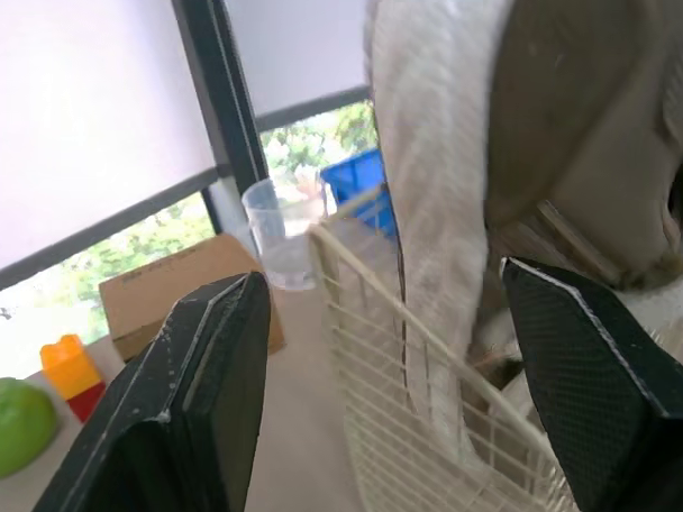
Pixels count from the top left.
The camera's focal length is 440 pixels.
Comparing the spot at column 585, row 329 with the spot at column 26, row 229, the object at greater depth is the spot at column 26, row 229.
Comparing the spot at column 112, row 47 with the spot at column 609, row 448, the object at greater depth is the spot at column 112, row 47.
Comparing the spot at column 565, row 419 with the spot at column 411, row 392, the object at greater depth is the spot at column 411, row 392.
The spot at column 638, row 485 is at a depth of 61 millimeters.
